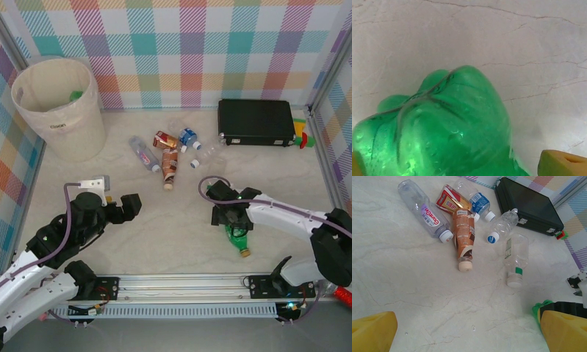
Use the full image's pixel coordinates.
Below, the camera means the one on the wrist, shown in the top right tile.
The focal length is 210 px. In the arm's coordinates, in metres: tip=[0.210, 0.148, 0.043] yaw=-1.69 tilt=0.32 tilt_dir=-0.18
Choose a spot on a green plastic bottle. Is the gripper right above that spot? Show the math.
Green plastic bottle: pixel (444, 136)
Going straight down, the gripper lands at: (450, 163)
Gap right in the picture: about -0.002 m
Gap up in the picture: about 0.020 m
Picture right, in the arm's axes = (cos(yaw), sin(yaw)) = (cos(-1.69), sin(-1.69)) = (-0.119, -0.993)
Picture up, in the arm's axes = (-sin(yaw), cos(yaw)) = (0.993, -0.119)
Move = gap right * picture right + gap up * picture up = -0.002 * (-0.119, -0.993) + 0.020 * (0.993, -0.119) = (0.020, 0.000) m
Target = tip + move = (0.210, 0.148) + (0.020, 0.000) = (0.230, 0.148) m
Length of the move = sqrt(0.020^2 + 0.000^2) = 0.02000 m
Lined up (within 0.02 m)? 0.02000 >= 0.02, so no
